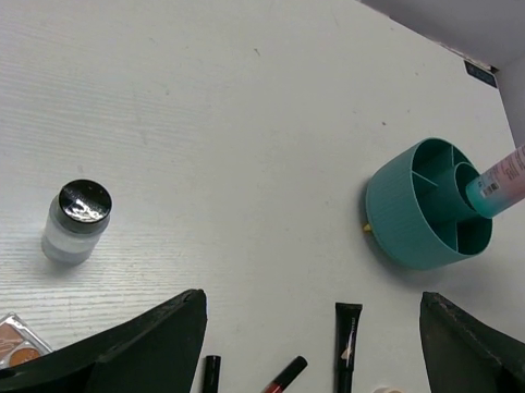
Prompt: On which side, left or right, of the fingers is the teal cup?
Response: right

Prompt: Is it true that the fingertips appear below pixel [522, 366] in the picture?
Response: no

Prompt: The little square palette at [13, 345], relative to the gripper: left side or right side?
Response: left

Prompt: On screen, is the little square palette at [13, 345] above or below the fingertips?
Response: below

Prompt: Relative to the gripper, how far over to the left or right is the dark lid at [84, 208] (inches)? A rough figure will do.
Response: left: 6 in

